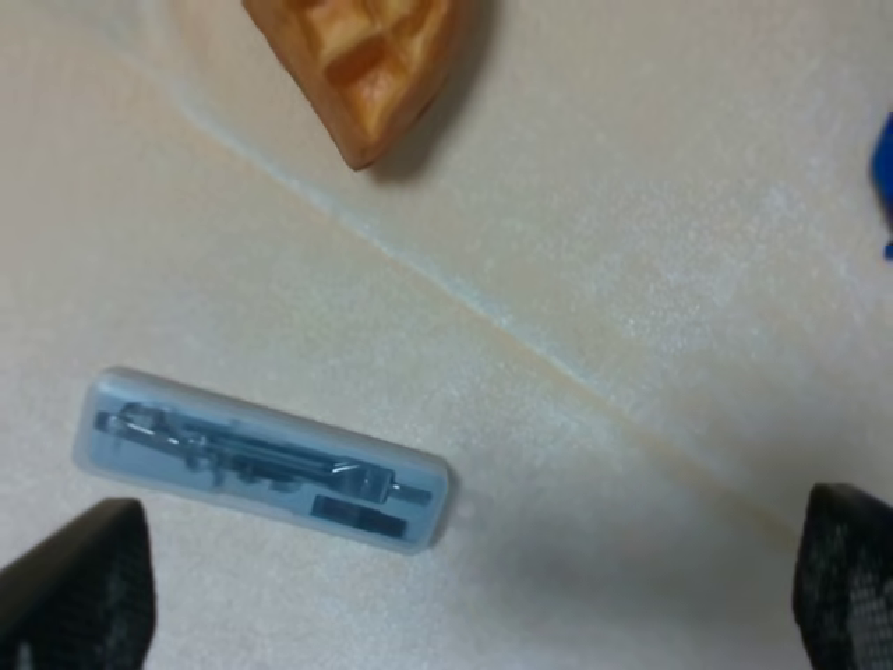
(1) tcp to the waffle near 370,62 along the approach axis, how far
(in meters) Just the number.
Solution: 0.145
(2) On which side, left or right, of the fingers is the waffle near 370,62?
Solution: left
